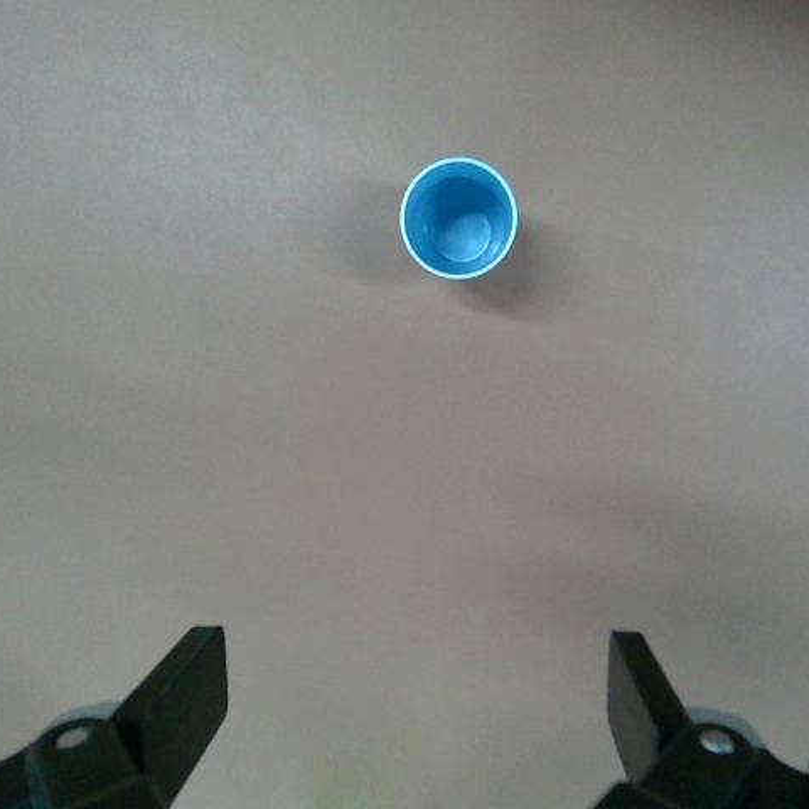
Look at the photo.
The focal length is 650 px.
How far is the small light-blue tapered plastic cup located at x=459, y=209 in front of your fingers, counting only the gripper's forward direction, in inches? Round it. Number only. 16
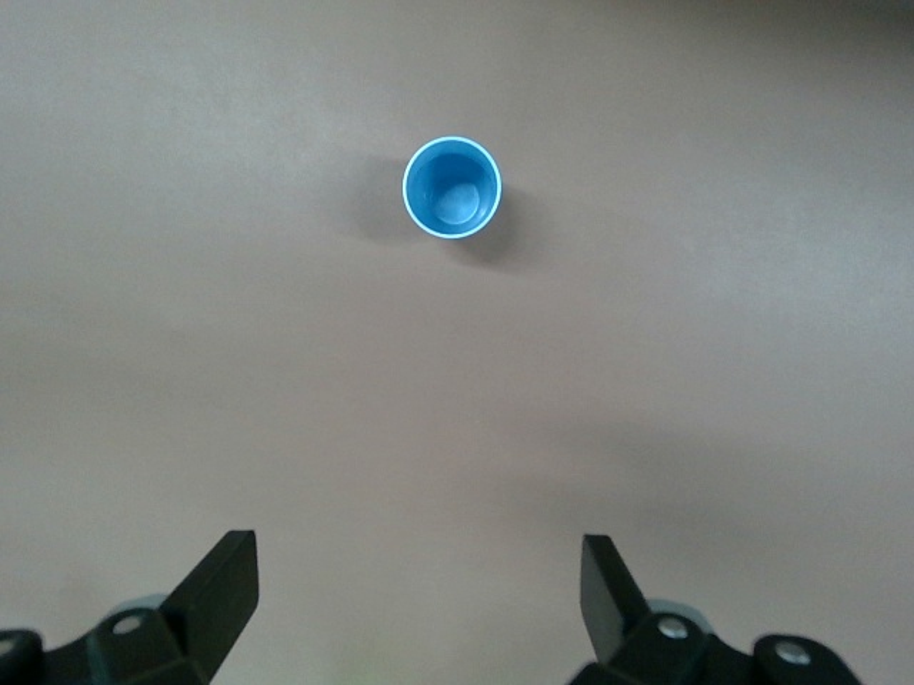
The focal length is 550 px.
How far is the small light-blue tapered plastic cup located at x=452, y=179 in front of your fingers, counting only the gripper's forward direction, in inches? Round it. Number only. 16
